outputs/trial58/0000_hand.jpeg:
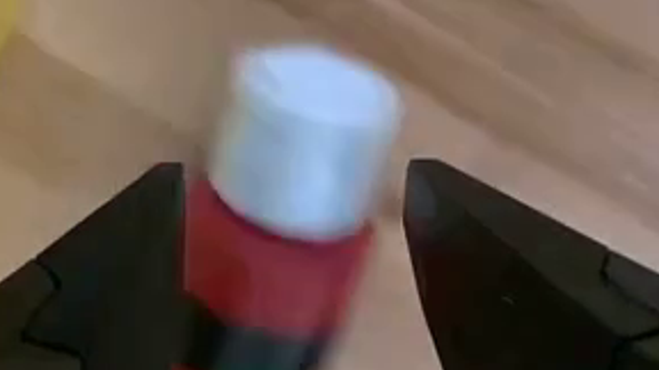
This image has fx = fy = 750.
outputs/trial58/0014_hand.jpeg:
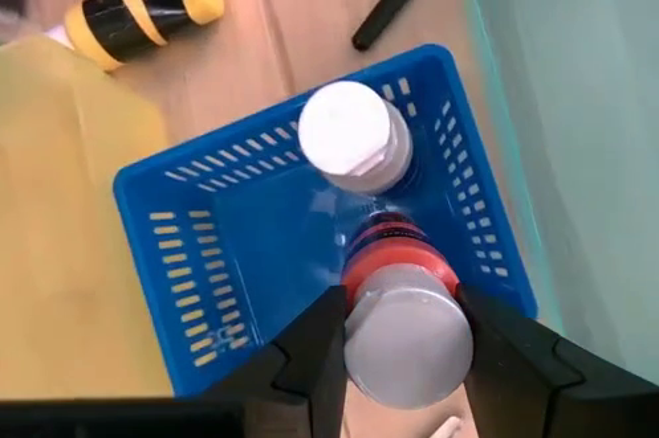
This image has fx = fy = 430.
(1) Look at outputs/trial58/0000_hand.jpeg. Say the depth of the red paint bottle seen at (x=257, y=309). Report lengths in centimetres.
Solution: 13.2 centimeters
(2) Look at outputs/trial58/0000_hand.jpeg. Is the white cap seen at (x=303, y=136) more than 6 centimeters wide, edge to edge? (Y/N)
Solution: N
